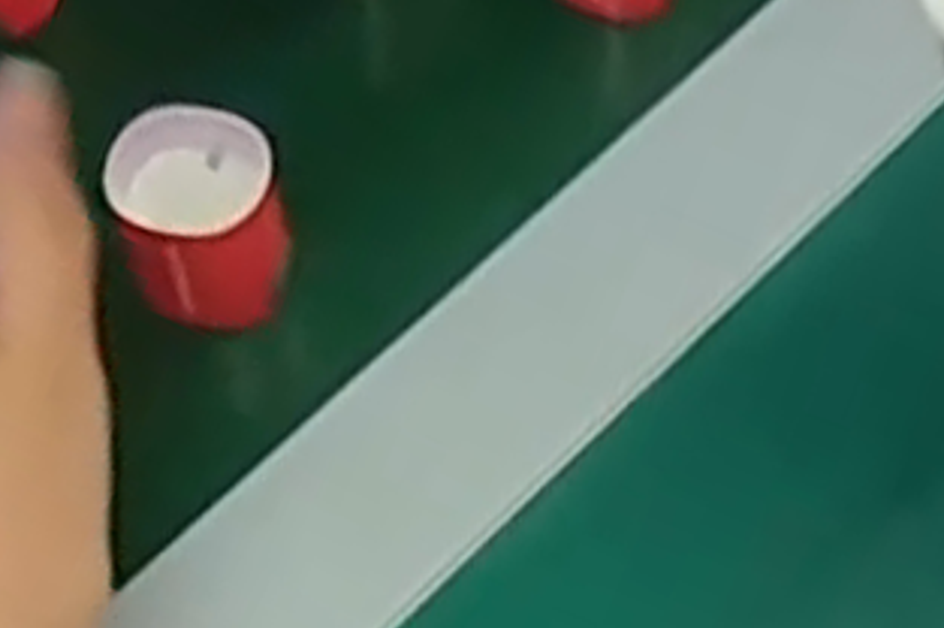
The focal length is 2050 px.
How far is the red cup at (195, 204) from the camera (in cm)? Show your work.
Endpoints: (198, 105), (199, 331)
Physical span: about 4.3 cm
Apparent span = sqrt((199 - 198)^2 + (331 - 105)^2) = 226 px
Depth = focal length * physical span / apparent span = 2050 * 4.3 / 226 = 39.0 cm
